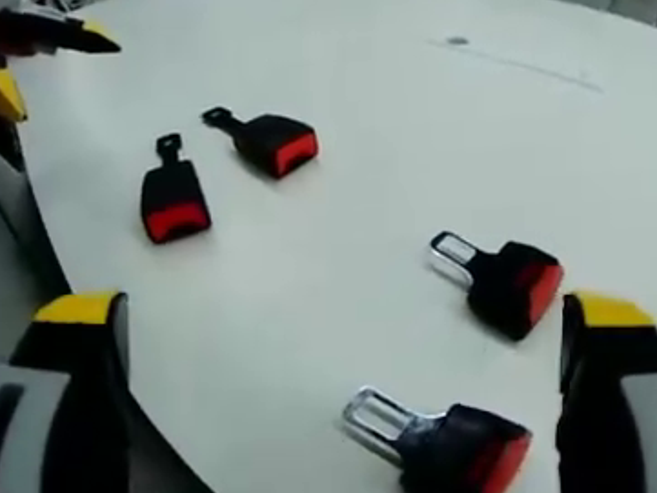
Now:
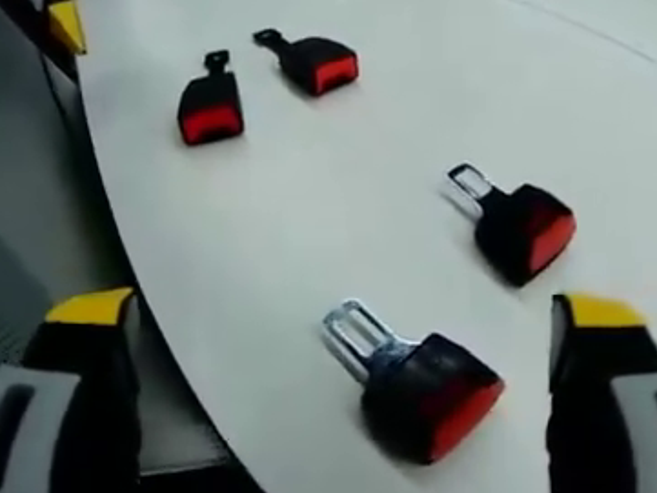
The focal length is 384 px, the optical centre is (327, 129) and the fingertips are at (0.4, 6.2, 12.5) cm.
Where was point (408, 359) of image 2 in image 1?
[437, 432]
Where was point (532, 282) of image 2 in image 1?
[531, 333]
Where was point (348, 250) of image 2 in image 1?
[347, 337]
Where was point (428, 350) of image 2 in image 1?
[454, 420]
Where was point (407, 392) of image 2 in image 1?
[446, 461]
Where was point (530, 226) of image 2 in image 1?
[521, 281]
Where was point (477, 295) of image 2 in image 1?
[480, 357]
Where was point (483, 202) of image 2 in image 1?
[470, 267]
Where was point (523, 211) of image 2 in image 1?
[511, 268]
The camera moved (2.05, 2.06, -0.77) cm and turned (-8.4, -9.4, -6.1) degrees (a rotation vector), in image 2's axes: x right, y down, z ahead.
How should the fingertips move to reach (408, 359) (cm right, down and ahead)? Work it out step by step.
Same point in image 1: (437, 432)
Lens distortion: too large to triangulate
Depth ≈ 13.9 cm
Right of the camera ≈ 3.4 cm
Down from the camera ≈ 9.7 cm
From the fingertips = (right, down, depth) - fingertips = (3.4, 9.7, 13.9) - (0.4, 6.2, 12.5) = (3.0, 3.5, 1.4) cm
Between the fingers? no
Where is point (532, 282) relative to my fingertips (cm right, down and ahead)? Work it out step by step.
Same point in image 1: (531, 333)
Lens distortion: too large to triangulate
Depth ≈ 18.1 cm
Right of the camera ≈ 11.5 cm
Down from the camera ≈ 8.6 cm
From the fingertips = (right, down, depth) - fingertips = (11.5, 8.6, 18.1) - (0.4, 6.2, 12.5) = (11.1, 2.4, 5.6) cm
Between the fingers? no
